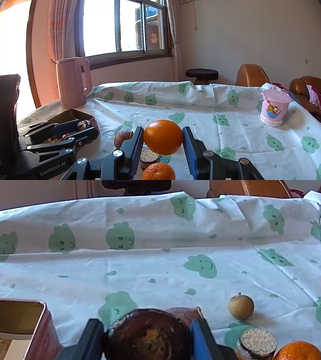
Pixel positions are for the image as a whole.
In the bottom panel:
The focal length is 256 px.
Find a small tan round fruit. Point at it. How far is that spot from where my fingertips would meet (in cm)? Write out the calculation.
Where the fingertips would meet: at (145, 327), depth ≈ 13.1 cm
Small tan round fruit: at (241, 306), depth ≈ 24.0 cm
Forward = object depth - fingertip depth = 24.0 - 13.1 = 10.9 cm
Right of the fingertips ≈ 9.4 cm
Down from the fingertips ≈ 1.0 cm
Total distance = sqrt(forward^2 + right^2 + down^2) = sqrt(10.9^2 + 9.4^2 + 1.0^2) = 14.4 cm
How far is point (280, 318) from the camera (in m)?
0.24
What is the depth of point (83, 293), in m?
0.29
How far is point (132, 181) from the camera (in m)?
1.98
